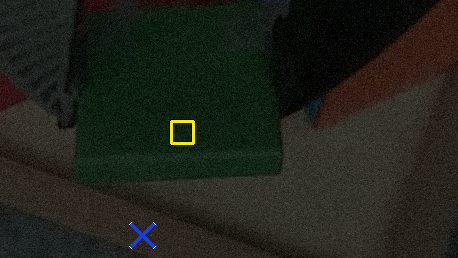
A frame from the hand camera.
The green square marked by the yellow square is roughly 4 cm across.
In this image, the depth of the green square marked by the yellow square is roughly 11 cm.
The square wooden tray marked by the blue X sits 13 cm from the camera.
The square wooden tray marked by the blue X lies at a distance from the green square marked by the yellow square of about 3 cm.
